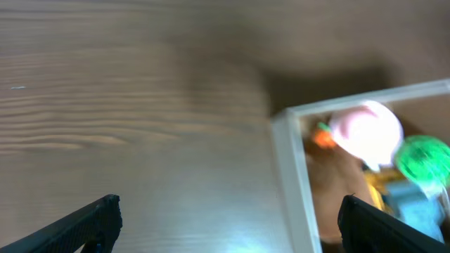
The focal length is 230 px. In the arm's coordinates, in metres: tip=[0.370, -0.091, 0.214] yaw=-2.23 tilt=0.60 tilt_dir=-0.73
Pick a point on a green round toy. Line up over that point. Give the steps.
Green round toy: pixel (422, 155)
Where the gripper would land: (217, 174)
Gap right in the picture ≈ 0.226 m
Gap up in the picture ≈ 0.026 m
Picture right, in the arm's axes = (cos(yaw), sin(yaw)) = (cos(-2.23), sin(-2.23)) = (-0.612, -0.790)
Picture up, in the arm's axes = (-sin(yaw), cos(yaw)) = (0.790, -0.612)
Move = gap right · picture right + gap up · picture up = 0.226 · (-0.612, -0.790) + 0.026 · (0.790, -0.612) = (-0.118, -0.194) m
Goal = tip + move = (0.370, -0.091) + (-0.118, -0.194) = (0.252, -0.285) m
Distance to move = √((-0.118)² + (-0.194)²) = 0.227 m
Lined up to begin with (within 0.02 m)? 0.227 ≥ 0.02, so no
